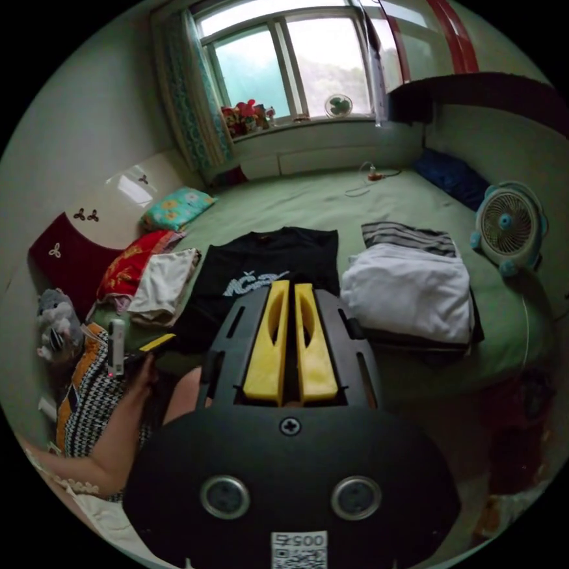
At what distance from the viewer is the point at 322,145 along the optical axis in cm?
143.2

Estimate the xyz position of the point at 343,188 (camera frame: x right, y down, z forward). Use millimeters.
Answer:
(392, -659, 1115)

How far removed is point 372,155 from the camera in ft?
4.512

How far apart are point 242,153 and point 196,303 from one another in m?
1.734

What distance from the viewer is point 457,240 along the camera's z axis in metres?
0.531

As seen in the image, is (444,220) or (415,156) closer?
(444,220)

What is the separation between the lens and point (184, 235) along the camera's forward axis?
3.806 feet

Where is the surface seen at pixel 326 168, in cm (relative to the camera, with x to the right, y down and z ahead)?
(39.7, -115.8, 158.4)

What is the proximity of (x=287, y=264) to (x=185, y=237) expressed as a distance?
89.0cm

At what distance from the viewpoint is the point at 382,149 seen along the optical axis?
1.309m

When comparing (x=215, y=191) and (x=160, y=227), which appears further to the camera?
(x=215, y=191)

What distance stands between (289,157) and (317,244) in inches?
55.86

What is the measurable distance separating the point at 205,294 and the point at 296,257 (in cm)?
37.2

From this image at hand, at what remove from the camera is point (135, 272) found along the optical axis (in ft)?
2.862

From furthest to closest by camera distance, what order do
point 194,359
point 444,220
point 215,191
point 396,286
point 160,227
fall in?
1. point 215,191
2. point 160,227
3. point 444,220
4. point 194,359
5. point 396,286

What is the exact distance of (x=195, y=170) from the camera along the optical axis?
1.728 metres

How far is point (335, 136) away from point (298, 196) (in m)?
0.874

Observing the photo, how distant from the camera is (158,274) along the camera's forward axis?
73.1cm

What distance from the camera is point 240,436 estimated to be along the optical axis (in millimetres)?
42

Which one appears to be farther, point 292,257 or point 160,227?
point 160,227

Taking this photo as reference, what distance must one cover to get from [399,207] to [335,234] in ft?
1.499

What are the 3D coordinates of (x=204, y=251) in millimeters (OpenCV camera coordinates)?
(-424, -172, 910)

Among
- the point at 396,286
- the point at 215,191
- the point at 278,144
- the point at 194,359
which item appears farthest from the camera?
the point at 215,191
